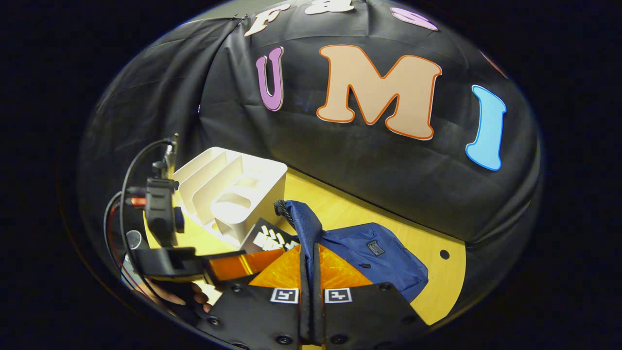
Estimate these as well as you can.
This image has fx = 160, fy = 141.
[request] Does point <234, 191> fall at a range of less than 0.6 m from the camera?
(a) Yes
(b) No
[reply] (a)
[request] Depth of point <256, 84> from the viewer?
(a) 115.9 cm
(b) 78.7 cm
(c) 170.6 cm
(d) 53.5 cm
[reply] (d)
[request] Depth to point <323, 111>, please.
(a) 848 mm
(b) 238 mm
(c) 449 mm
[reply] (c)
